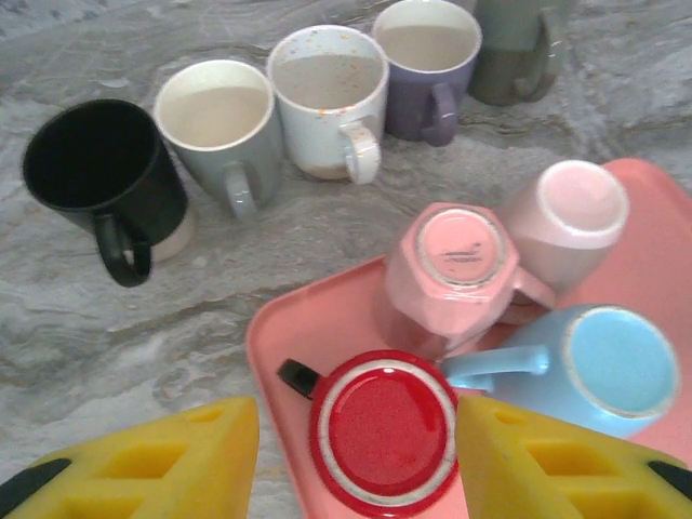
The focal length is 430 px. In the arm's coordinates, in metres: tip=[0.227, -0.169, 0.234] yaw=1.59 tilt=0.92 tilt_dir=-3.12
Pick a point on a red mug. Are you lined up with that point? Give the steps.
Red mug: pixel (383, 411)
Going straight down, the gripper lands at: (358, 450)
Offset right in the image ≈ 0.012 m
Offset up in the image ≈ 0.019 m
Image right, in the arm's axes = (cos(yaw), sin(yaw)) = (cos(1.59), sin(1.59)) = (-0.019, 1.000)
Image up, in the arm's axes = (-sin(yaw), cos(yaw)) = (-1.000, -0.019)
Move = offset right · image right + offset up · image up = 0.012 · (-0.019, 1.000) + 0.019 · (-1.000, -0.019) = (-0.019, 0.012) m
Target = tip + move = (0.227, -0.169) + (-0.019, 0.012) = (0.208, -0.157) m
Distance to move = √((-0.019)² + 0.012²) = 0.022 m
Lined up (within 0.02 m)? 0.022 ≥ 0.02, so no
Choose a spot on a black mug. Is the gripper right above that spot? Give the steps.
Black mug: pixel (100, 167)
Going straight down, the gripper lands at: (358, 450)
Offset right in the image ≈ -0.190 m
Offset up in the image ≈ 0.192 m
Image right, in the arm's axes = (cos(yaw), sin(yaw)) = (cos(1.59), sin(1.59)) = (-0.019, 1.000)
Image up, in the arm's axes = (-sin(yaw), cos(yaw)) = (-1.000, -0.019)
Move = offset right · image right + offset up · image up = -0.190 · (-0.019, 1.000) + 0.192 · (-1.000, -0.019) = (-0.188, -0.194) m
Target = tip + move = (0.227, -0.169) + (-0.188, -0.194) = (0.039, -0.363) m
Distance to move = √((-0.188)² + (-0.194)²) = 0.270 m
Lined up (within 0.02 m)? 0.270 ≥ 0.02, so no
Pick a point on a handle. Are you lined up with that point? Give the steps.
Handle: pixel (128, 275)
Going straight down, the gripper lands at: (358, 450)
Offset right in the image ≈ -0.146 m
Offset up in the image ≈ 0.102 m
Image right, in the arm's axes = (cos(yaw), sin(yaw)) = (cos(1.59), sin(1.59)) = (-0.019, 1.000)
Image up, in the arm's axes = (-sin(yaw), cos(yaw)) = (-1.000, -0.019)
Move = offset right · image right + offset up · image up = -0.146 · (-0.019, 1.000) + 0.102 · (-1.000, -0.019) = (-0.099, -0.148) m
Target = tip + move = (0.227, -0.169) + (-0.099, -0.148) = (0.128, -0.317) m
Distance to move = √((-0.099)² + (-0.148)²) = 0.178 m
Lined up (within 0.02 m)? 0.178 ≥ 0.02, so no
